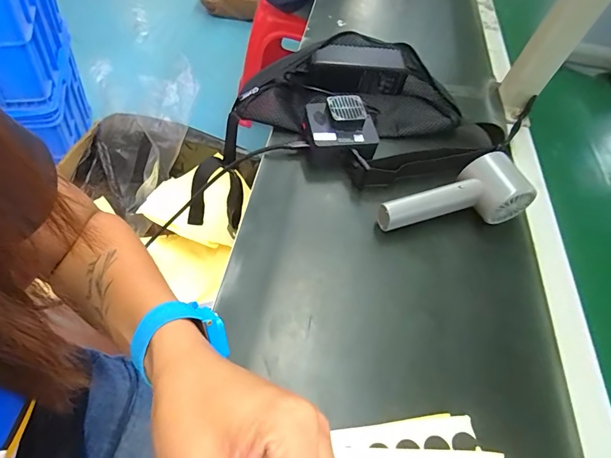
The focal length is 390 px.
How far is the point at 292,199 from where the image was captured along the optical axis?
0.437m

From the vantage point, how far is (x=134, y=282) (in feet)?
0.826

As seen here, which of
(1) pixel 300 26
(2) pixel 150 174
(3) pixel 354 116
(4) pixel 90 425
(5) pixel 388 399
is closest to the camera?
(5) pixel 388 399

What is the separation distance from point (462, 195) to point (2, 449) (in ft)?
1.372

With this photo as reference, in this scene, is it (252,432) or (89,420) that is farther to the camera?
(89,420)

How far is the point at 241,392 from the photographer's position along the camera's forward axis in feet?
0.539

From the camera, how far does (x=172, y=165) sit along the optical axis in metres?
0.838

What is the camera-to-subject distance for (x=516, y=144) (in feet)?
1.828

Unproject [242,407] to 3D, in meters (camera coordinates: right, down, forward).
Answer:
(-0.026, 0.073, 0.158)

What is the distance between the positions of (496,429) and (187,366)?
25.6cm

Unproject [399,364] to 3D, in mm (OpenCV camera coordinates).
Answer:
(78, 114, 334)

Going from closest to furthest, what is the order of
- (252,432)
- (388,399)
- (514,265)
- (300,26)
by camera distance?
(252,432) < (388,399) < (514,265) < (300,26)

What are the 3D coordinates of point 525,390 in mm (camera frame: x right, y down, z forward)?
(179, 132, 334)

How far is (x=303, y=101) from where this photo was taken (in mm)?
526

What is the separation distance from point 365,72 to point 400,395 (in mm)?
398

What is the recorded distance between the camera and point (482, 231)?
17.21 inches

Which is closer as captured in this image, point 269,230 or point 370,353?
point 370,353

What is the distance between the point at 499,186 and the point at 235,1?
7.102 ft

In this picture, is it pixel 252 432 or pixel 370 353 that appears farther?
pixel 370 353

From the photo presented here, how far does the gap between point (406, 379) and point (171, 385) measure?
21.8 centimetres

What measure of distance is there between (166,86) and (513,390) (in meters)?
0.752

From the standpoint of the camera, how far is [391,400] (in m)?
0.314

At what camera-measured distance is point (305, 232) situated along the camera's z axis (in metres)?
0.410
